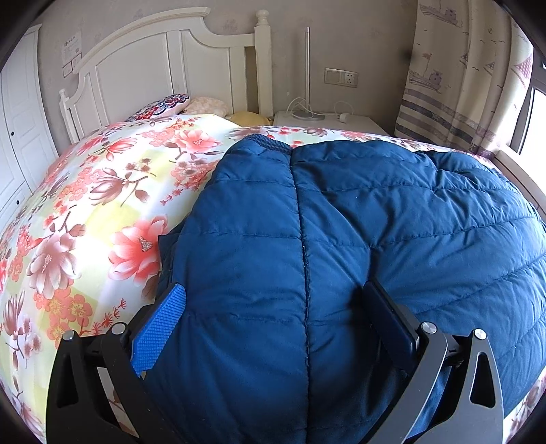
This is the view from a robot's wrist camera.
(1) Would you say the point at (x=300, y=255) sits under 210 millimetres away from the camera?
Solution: Yep
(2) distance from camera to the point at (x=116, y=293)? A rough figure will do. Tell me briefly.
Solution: The point at (x=116, y=293) is at a depth of 139 millimetres.
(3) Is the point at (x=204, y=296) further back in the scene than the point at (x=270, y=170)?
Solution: Nope
